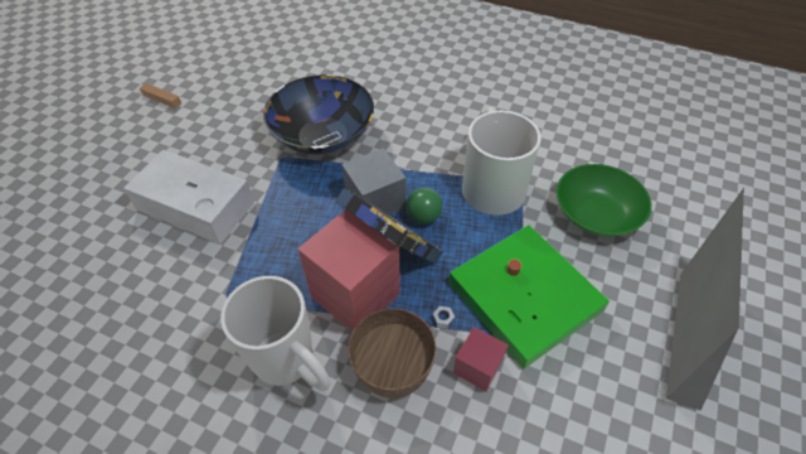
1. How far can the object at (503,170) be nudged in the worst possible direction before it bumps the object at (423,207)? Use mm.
Around 37 millimeters.
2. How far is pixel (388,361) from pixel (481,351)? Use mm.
Around 92 millimeters.
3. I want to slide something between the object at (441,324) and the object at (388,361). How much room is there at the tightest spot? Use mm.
Around 19 millimeters.
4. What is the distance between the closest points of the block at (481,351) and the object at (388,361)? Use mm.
Around 18 millimeters.
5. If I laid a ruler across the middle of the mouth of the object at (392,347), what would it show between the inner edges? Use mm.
Around 80 millimeters.
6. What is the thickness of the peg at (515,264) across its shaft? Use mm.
Around 14 millimeters.
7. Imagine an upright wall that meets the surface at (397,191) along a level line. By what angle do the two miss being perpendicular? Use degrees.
Around 90 degrees.
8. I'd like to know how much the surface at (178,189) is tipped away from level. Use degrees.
Around 0 degrees.
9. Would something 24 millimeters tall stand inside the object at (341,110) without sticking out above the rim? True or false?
True.
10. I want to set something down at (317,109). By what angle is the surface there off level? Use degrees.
Around 38 degrees.
